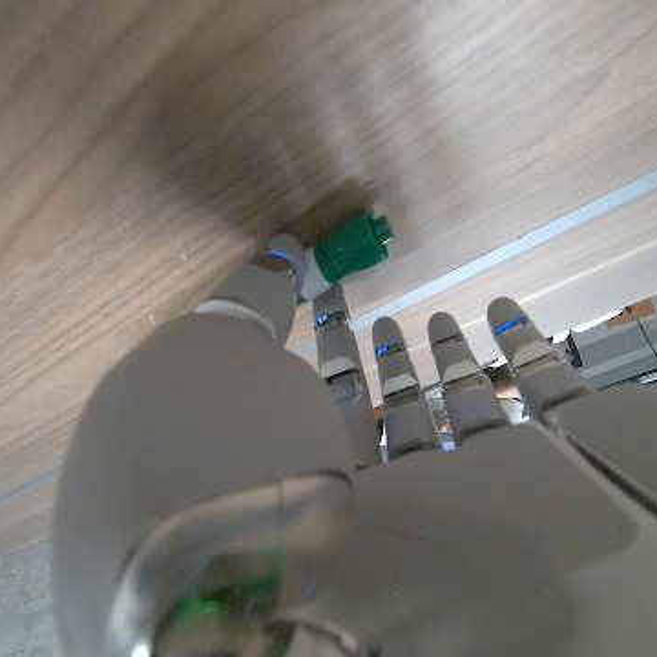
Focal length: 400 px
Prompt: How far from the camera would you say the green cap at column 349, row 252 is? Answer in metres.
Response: 0.144 m

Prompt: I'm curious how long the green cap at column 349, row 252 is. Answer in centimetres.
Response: 2.7 cm

